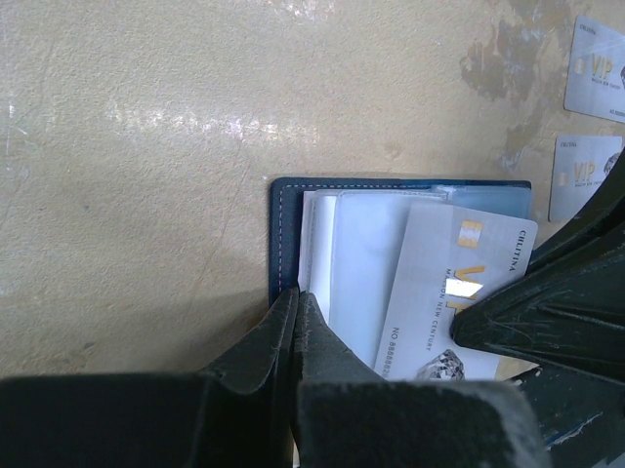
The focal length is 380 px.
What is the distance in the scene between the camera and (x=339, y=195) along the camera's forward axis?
5.83 inches

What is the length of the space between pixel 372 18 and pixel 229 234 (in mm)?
104

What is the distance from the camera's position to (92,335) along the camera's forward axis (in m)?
0.12

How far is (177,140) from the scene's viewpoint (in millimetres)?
123

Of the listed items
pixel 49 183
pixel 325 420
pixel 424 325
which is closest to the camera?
pixel 325 420

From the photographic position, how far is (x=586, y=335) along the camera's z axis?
0.14 m

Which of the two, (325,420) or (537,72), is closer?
(325,420)

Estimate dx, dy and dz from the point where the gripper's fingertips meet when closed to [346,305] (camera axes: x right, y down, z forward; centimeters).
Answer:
(2.0, 0.4, 1.0)

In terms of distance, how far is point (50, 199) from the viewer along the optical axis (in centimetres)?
10.8

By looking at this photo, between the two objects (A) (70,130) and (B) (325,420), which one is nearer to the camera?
(B) (325,420)

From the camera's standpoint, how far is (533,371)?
26.0cm

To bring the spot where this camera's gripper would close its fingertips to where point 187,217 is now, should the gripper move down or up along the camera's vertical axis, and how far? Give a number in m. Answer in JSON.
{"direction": "up", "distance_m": 0.031}

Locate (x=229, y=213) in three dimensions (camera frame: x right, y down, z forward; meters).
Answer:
(-0.032, -0.009, 0.135)

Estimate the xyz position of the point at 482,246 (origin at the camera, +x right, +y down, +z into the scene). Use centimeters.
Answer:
(6.9, 0.4, 15.9)

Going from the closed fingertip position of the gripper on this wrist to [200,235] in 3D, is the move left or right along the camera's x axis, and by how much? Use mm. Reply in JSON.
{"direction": "left", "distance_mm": 33}

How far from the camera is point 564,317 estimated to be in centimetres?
14.5

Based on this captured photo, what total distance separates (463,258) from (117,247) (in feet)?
0.43

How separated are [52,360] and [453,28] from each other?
0.674 feet

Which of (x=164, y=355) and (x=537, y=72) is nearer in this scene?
(x=164, y=355)

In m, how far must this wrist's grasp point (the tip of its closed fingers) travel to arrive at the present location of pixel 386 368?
0.06

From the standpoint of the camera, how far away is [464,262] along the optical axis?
0.16 meters

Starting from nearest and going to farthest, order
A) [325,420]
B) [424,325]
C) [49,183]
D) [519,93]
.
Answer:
1. [325,420]
2. [49,183]
3. [424,325]
4. [519,93]

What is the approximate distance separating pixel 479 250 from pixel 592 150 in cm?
16.2

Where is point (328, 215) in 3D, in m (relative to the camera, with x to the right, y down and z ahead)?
(0.004, -0.008, 0.146)

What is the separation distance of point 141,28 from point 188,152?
3.8 cm

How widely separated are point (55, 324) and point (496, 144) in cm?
21.0

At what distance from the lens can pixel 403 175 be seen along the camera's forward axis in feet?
0.57
